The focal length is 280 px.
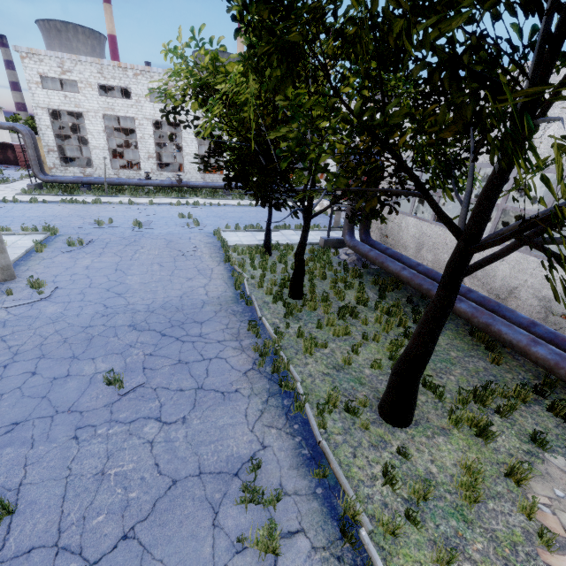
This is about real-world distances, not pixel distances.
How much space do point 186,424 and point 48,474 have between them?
2.18 metres

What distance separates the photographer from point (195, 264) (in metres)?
13.0

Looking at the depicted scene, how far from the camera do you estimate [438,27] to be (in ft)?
7.31

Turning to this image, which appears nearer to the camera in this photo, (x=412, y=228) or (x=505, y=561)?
(x=505, y=561)

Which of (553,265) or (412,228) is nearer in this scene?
(553,265)

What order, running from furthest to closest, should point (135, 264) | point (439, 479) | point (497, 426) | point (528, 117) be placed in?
point (135, 264) → point (497, 426) → point (439, 479) → point (528, 117)

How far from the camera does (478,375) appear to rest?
7.63 metres

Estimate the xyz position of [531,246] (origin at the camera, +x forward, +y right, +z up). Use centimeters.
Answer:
(334, 294, 43)

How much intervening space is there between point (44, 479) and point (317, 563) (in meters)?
4.42

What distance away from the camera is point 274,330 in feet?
27.3

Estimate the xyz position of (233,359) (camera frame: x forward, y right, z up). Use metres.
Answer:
(7.45, -1.32, -2.01)

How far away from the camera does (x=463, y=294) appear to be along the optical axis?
961cm

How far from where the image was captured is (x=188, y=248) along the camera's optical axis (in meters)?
14.8

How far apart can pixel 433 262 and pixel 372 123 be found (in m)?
9.77

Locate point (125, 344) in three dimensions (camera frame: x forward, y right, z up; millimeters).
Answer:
(7664, -4275, -1665)

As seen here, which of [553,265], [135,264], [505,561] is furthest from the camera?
[135,264]

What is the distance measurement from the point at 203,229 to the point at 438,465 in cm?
1690

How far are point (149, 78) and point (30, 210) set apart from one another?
18155 mm

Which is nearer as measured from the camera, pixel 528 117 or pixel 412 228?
pixel 528 117

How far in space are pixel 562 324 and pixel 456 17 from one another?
950 centimetres

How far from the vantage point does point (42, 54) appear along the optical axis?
81.6 feet

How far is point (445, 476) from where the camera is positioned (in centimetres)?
510

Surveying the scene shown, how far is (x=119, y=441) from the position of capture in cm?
521
